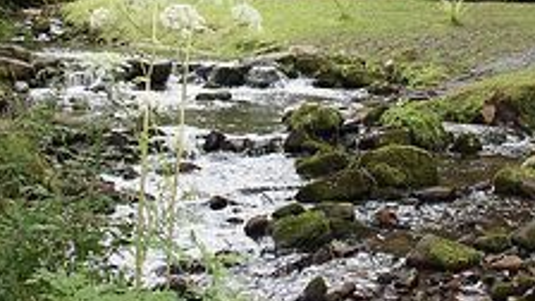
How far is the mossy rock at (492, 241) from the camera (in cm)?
735.5
